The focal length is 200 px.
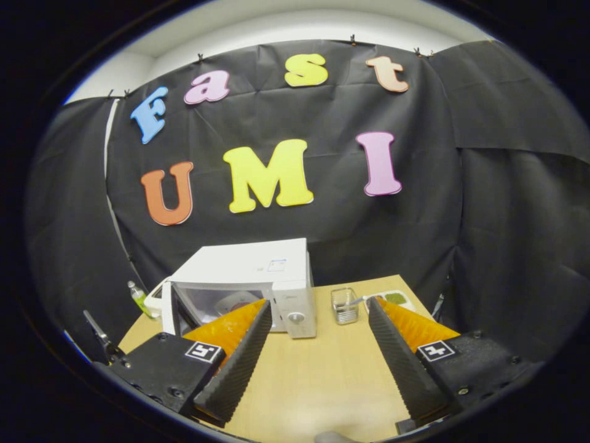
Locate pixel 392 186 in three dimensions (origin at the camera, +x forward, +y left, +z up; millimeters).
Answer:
(730, -400, 167)

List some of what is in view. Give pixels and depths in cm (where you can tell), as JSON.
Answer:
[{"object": "plate", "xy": [230, 303]}, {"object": "small dish", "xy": [393, 298]}, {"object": "table", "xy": [317, 375], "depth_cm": 34.3}, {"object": "microwave", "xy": [250, 271], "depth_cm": 50.9}, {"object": "clear cup", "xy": [343, 305]}]

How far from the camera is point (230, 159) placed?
768 millimetres

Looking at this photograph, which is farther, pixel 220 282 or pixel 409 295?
pixel 409 295

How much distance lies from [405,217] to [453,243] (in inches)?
13.90

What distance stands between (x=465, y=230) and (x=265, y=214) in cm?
95.0

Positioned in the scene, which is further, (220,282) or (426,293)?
(426,293)

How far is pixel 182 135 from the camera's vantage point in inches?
27.27

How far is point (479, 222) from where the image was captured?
578 millimetres

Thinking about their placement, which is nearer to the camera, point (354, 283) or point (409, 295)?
point (409, 295)

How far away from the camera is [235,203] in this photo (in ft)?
2.66

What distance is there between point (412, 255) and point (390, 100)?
824 mm

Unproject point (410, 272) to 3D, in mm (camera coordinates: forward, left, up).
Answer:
(840, -583, -291)

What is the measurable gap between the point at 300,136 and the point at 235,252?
56.6 cm

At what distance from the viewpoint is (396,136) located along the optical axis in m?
0.66

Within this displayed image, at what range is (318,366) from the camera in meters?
0.37

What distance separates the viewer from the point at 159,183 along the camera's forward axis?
711mm

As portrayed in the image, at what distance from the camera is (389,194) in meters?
0.74
